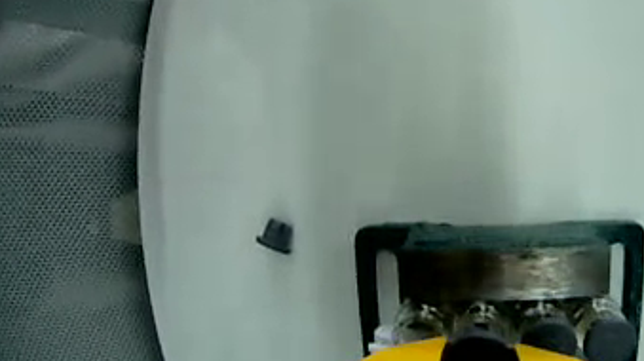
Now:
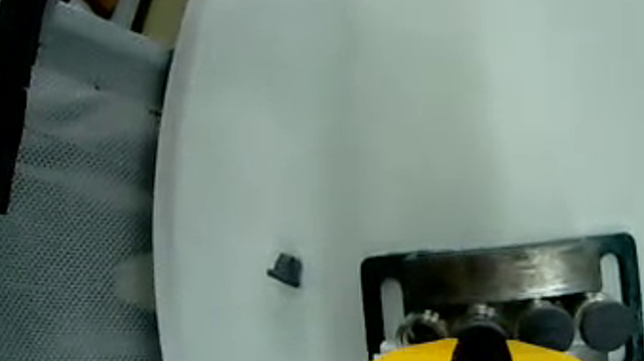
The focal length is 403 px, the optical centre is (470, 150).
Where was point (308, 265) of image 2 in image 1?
[300, 231]
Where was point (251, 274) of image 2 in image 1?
[240, 238]
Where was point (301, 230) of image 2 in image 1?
[291, 194]
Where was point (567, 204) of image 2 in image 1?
[577, 185]
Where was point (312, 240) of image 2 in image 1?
[303, 205]
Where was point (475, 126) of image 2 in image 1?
[487, 91]
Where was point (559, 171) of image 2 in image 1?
[573, 149]
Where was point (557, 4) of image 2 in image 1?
out of view
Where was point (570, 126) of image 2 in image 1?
[590, 100]
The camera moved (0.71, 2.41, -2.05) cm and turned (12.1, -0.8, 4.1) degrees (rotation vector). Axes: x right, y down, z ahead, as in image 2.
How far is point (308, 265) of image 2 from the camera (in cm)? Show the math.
In image 1: (300, 231)
Lens distortion: too large to triangulate
Estimated depth ≈ 19.5 cm
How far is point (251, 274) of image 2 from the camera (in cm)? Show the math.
In image 1: (240, 238)
Lens distortion: too large to triangulate
Estimated depth ≈ 19.5 cm
